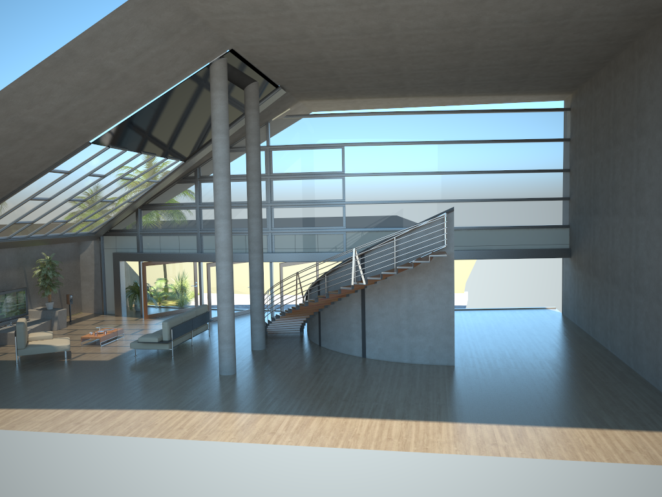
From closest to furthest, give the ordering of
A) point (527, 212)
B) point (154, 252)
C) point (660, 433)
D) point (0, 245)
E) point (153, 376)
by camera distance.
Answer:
point (660, 433) < point (153, 376) < point (0, 245) < point (527, 212) < point (154, 252)

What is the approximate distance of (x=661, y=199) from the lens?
36.2ft

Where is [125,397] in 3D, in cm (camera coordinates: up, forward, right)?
(-294, 1136, -407)

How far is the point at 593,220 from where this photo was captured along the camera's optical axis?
51.3 feet

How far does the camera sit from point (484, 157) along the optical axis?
18.3m

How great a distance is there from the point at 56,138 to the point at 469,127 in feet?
39.5

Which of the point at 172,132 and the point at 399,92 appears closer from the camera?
the point at 172,132

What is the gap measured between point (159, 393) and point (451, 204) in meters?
11.0

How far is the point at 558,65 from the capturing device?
1434cm

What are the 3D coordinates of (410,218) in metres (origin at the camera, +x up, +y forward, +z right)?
(0.97, 18.46, 2.55)

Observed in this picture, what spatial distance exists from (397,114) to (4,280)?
1321 centimetres

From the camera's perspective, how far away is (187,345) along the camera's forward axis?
1569cm

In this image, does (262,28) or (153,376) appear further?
(153,376)

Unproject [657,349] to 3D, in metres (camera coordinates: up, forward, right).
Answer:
(-1.98, 11.26, 6.41)

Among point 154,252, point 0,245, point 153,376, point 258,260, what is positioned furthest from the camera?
point 154,252

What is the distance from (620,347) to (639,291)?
75.6 inches

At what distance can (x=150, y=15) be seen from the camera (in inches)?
375

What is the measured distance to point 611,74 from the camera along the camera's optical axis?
45.8 ft

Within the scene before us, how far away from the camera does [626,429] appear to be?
9.23 meters

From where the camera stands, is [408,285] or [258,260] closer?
[408,285]

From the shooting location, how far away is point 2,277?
17441 millimetres

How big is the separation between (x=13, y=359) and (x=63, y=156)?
5495 millimetres

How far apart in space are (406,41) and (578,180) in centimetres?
820
